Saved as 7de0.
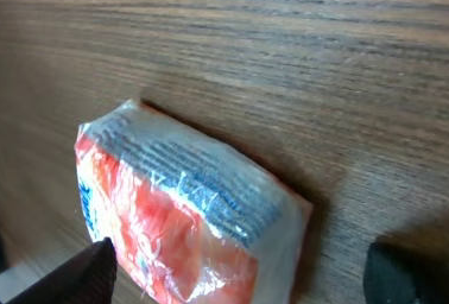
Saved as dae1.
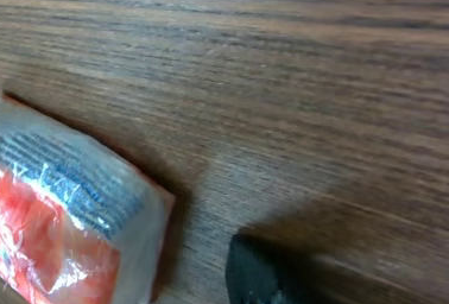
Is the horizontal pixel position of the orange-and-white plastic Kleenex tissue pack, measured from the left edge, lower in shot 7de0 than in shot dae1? no
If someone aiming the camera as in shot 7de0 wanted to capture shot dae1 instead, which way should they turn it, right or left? right
